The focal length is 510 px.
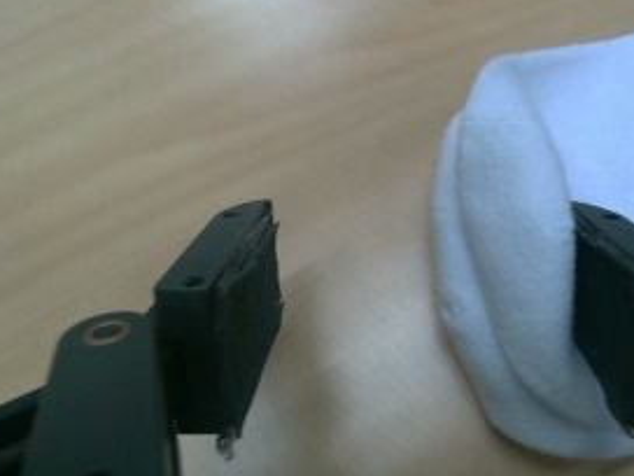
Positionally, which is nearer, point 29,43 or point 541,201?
point 541,201

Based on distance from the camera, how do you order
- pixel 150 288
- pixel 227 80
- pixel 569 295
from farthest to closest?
pixel 227 80 > pixel 150 288 > pixel 569 295

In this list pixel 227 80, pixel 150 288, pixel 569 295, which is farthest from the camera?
pixel 227 80

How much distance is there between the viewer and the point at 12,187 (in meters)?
0.148

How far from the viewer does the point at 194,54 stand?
6.18 inches

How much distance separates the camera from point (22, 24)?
0.581 ft

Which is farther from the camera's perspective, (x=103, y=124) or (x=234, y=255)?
(x=103, y=124)

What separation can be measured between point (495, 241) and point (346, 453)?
0.052 m

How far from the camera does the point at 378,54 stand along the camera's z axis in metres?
0.144

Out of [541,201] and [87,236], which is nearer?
[541,201]

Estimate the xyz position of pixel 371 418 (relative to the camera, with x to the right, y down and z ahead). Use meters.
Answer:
(0.011, 0.037, 0.103)

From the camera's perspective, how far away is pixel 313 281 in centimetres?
11.8

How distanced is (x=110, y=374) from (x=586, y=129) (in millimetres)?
104

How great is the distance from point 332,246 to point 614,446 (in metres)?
0.073

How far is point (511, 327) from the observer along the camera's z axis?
0.270ft

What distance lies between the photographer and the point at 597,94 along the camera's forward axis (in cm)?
11.1

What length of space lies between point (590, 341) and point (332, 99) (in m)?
0.092

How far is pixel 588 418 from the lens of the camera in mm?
83

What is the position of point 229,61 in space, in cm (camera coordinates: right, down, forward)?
(-2.5, -5.1, 15.3)

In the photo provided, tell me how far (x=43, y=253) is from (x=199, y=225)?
0.133 ft

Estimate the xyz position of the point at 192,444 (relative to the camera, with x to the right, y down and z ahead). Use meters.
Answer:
(-0.026, 0.043, 0.108)

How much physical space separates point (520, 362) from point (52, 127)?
141mm

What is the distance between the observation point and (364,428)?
0.102m
